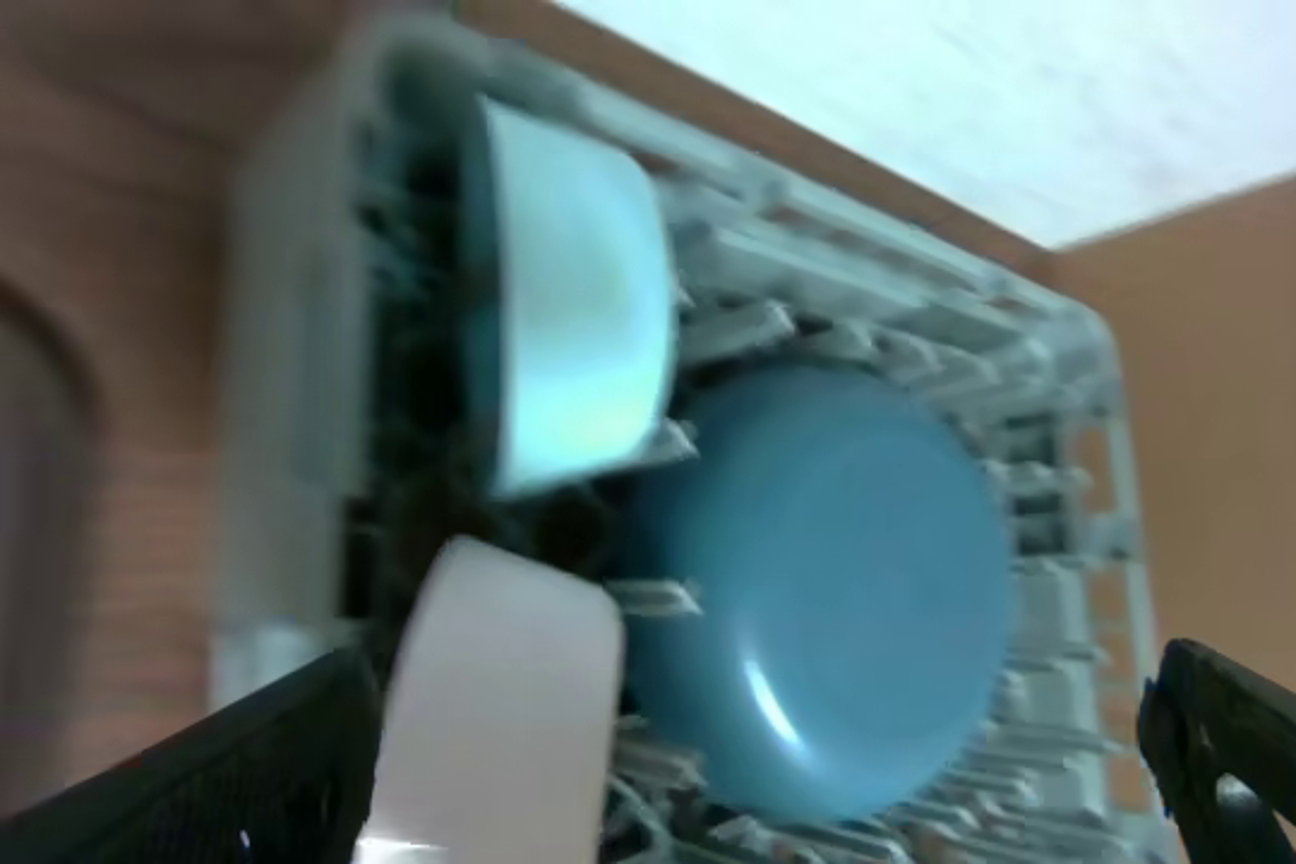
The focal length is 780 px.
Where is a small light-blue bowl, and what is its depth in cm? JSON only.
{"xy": [567, 298], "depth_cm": 19.4}
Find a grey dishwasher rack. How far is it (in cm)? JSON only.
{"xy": [1069, 361], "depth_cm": 53.2}
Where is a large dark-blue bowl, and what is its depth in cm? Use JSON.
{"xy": [817, 603], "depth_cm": 28.6}
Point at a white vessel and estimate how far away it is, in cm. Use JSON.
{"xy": [495, 706], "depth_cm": 17.9}
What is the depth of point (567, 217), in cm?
19.8
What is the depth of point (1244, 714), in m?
0.08
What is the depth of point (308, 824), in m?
0.08
